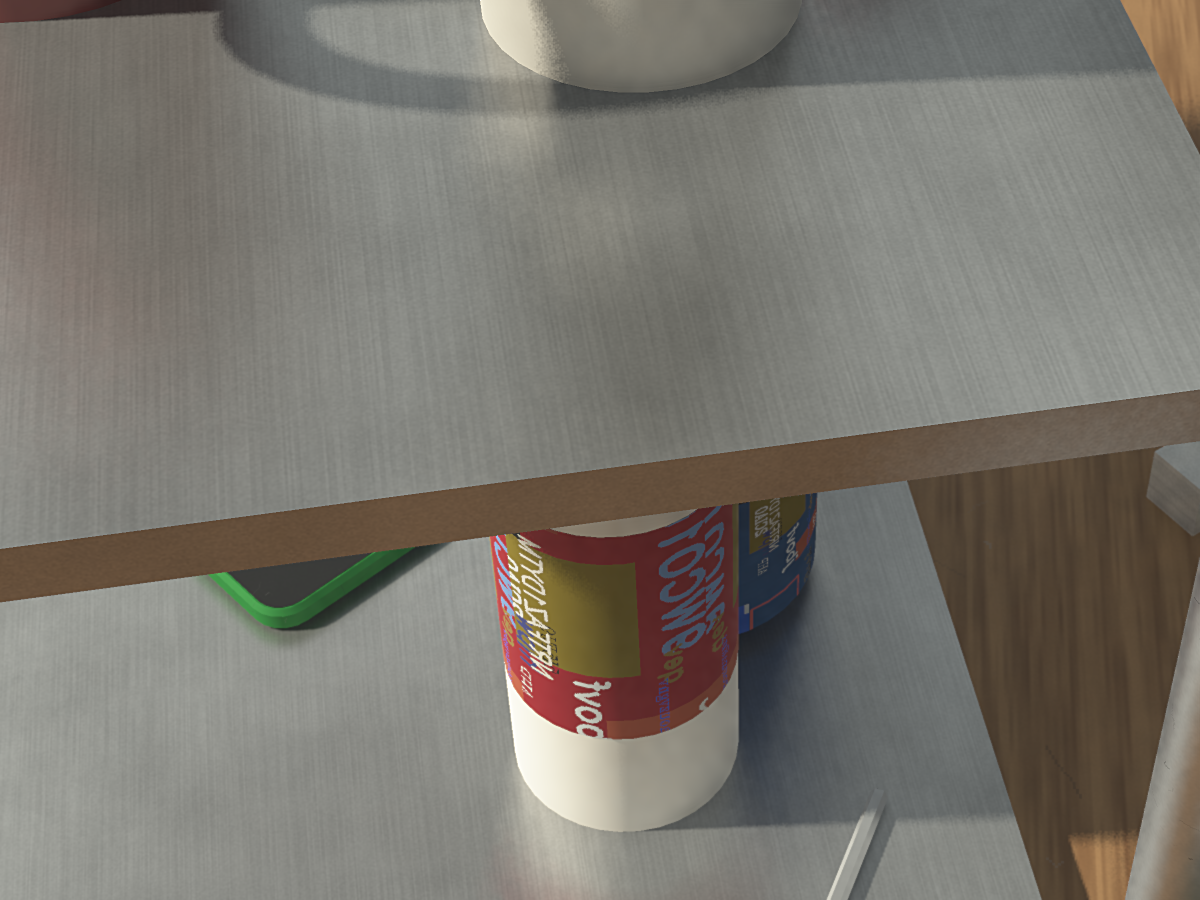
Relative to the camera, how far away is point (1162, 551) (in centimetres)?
66.7

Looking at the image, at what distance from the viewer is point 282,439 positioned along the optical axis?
0.350 m

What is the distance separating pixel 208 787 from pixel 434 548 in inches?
3.93

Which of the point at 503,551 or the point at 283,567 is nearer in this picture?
the point at 503,551

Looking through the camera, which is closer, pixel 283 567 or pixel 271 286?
pixel 271 286

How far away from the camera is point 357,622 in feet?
2.122

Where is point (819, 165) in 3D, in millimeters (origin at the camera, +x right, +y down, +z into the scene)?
(37, -48, 390)

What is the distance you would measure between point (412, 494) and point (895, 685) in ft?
1.009

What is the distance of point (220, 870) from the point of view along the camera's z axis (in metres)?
0.591

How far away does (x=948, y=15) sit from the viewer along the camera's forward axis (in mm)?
418

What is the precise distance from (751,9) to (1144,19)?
0.484 m

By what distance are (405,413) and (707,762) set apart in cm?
25.6

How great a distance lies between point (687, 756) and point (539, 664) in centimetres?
5.1

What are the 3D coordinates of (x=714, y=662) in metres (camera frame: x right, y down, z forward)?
(0.028, 0.052, 0.561)

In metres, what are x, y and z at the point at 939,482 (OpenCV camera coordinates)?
(0.102, 0.010, 0.690)

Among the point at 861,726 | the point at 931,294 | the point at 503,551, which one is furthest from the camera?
the point at 861,726

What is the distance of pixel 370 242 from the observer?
38.1cm

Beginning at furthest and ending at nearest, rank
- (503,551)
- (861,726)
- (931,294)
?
1. (861,726)
2. (503,551)
3. (931,294)

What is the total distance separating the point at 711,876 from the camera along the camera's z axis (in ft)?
1.914

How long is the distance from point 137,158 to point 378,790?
25.2 centimetres

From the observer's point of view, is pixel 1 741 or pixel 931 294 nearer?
pixel 931 294

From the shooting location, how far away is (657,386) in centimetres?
35.4

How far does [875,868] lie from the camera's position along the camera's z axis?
0.583 metres
